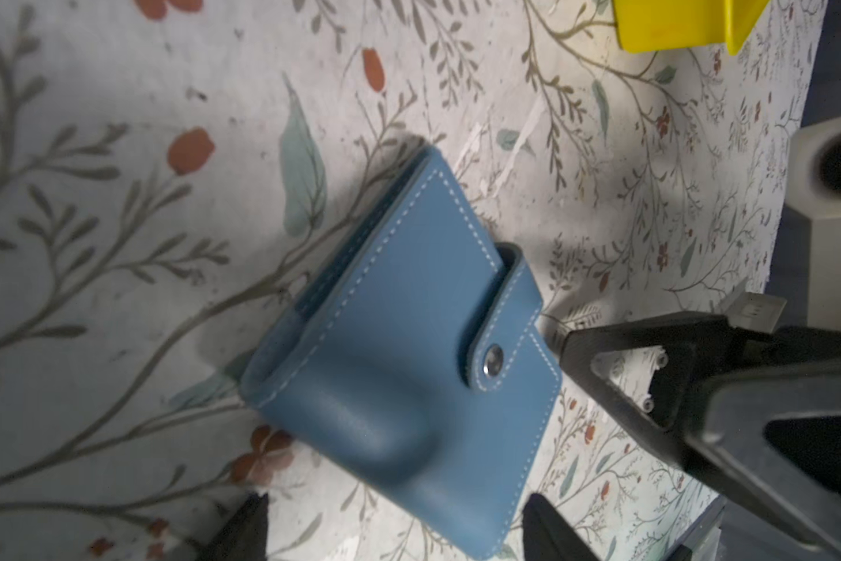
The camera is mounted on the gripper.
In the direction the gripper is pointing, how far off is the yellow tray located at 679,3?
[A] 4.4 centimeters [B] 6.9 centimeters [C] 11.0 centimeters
[C] 11.0 centimeters
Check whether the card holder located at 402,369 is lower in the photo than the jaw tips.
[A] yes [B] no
[B] no
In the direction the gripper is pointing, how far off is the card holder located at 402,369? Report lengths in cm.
1.4 centimeters.
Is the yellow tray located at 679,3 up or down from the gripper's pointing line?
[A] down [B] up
[B] up
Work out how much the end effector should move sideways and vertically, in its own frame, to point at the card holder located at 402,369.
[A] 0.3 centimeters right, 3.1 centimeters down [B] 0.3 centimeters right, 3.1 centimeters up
[B] 0.3 centimeters right, 3.1 centimeters up
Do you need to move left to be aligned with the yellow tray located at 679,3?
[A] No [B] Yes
[A] No
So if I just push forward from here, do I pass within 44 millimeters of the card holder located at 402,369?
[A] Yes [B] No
[A] Yes
